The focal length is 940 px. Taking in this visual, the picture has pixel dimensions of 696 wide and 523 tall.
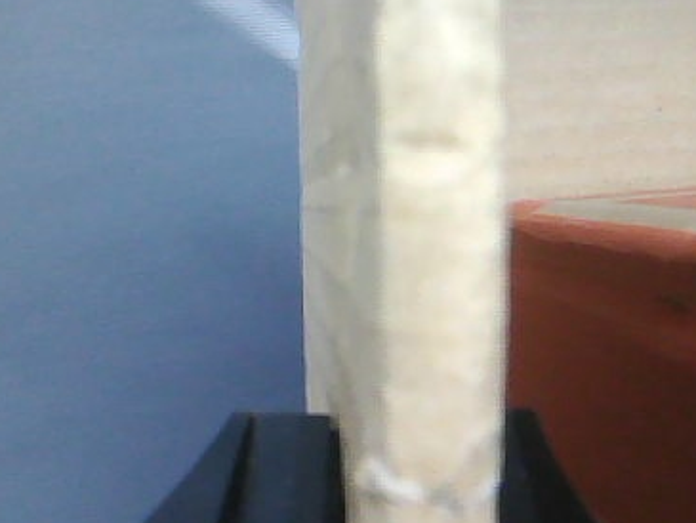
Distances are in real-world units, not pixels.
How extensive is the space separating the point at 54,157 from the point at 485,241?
0.590 m

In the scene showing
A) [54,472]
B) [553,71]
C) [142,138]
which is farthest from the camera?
[142,138]

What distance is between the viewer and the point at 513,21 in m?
0.277

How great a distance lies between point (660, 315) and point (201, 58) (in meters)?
0.598

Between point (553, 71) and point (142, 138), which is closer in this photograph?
point (553, 71)

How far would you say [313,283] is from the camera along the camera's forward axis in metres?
0.149

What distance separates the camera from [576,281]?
6.79 inches

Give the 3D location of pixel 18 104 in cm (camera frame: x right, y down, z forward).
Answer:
(-23.1, -11.0, 65.6)

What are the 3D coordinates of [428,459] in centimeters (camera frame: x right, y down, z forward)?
(0.7, 1.7, 8.2)

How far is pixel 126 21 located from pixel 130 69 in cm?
5.2

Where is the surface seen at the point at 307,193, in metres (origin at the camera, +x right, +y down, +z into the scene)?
(-0.007, -0.011, 0.155)

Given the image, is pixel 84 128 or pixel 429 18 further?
pixel 84 128

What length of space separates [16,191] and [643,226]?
52.6 centimetres

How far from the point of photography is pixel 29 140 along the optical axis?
637 mm

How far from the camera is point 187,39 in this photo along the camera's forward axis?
2.317ft

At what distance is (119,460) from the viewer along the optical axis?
513 millimetres

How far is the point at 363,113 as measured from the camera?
86mm

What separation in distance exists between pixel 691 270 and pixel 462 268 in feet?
0.191

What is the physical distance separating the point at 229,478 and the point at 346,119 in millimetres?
39

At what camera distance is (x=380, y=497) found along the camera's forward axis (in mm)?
83

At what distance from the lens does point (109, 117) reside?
0.656 meters

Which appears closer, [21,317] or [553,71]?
[553,71]

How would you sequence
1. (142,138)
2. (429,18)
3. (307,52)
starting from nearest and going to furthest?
(429,18), (307,52), (142,138)
